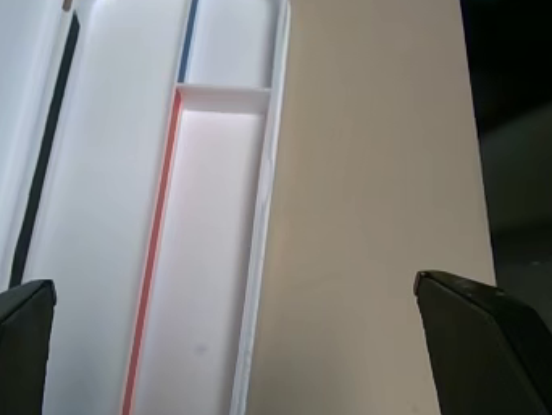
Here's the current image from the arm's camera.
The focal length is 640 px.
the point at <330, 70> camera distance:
26.6 centimeters
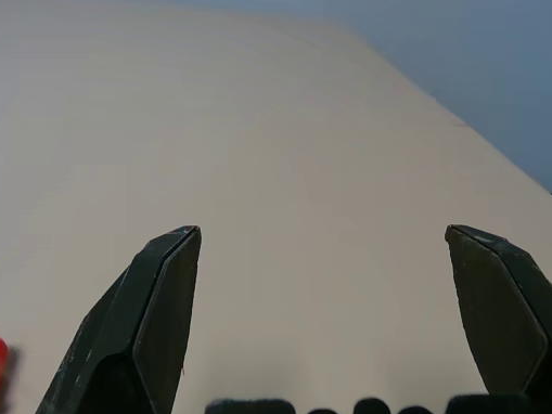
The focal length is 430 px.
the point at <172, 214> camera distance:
26.7 centimeters
